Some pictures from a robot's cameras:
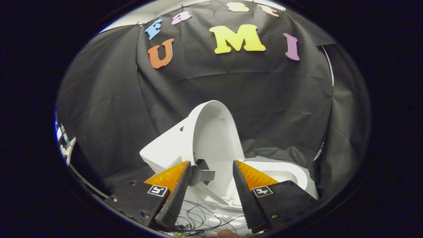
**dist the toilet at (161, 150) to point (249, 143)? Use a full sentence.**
The Euclidean distance from the toilet at (161, 150) to point (249, 143) measures 107 centimeters.

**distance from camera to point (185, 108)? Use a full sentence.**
The photo places point (185, 108) at a depth of 97 centimeters.

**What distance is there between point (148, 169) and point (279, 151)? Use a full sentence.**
In the real scene, point (148, 169) and point (279, 151) are separated by 162 centimeters, point to point.

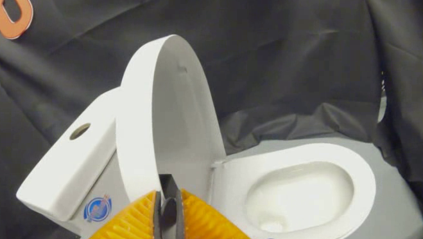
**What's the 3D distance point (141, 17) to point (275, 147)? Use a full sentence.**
The vector from point (141, 17) to point (275, 147) has a length of 104 centimeters.

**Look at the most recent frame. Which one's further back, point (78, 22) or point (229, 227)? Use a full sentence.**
Between point (78, 22) and point (229, 227), the more distant from the lens is point (78, 22).

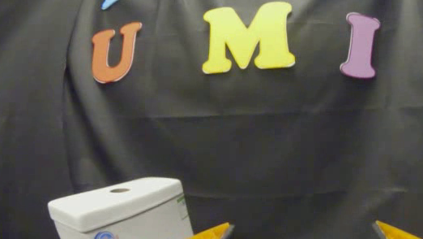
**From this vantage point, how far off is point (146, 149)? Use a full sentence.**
The camera depth at point (146, 149) is 121 centimeters.

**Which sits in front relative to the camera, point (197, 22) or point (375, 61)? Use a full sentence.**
Of point (375, 61) and point (197, 22), the one nearer the lens is point (375, 61).

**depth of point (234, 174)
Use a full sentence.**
Point (234, 174) is at a depth of 111 centimeters.

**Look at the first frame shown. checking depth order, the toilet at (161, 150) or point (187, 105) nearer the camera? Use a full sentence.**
Of the toilet at (161, 150) and point (187, 105), nearest the camera position is the toilet at (161, 150).

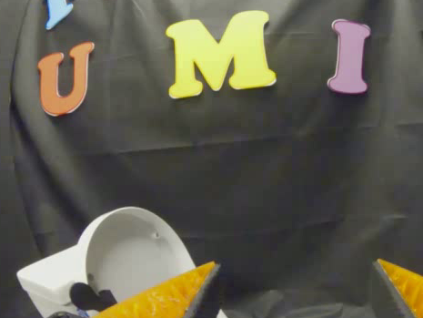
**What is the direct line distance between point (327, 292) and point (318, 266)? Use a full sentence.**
A straight line from point (327, 292) to point (318, 266) would be 16 centimeters long.

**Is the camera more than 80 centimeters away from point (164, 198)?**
Yes.

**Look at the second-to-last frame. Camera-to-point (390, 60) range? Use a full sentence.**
The camera is separated from point (390, 60) by 85 centimeters.

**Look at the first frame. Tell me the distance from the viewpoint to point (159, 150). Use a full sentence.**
The camera depth at point (159, 150) is 22 centimeters.

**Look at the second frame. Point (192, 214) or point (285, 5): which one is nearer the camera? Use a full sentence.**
Between point (192, 214) and point (285, 5), the one closer to the camera is point (192, 214).

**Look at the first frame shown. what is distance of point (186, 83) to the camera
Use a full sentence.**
Relative to the camera, point (186, 83) sits at a depth of 85 centimeters.

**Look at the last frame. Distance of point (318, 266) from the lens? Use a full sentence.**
Relative to the camera, point (318, 266) sits at a depth of 109 centimeters.

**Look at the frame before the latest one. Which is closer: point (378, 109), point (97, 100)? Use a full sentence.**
Between point (378, 109) and point (97, 100), the one closer to the camera is point (378, 109).

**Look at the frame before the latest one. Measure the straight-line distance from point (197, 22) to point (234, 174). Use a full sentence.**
The distance of point (197, 22) from point (234, 174) is about 78 centimeters.

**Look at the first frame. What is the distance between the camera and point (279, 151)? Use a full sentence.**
The camera is separated from point (279, 151) by 100 centimeters.

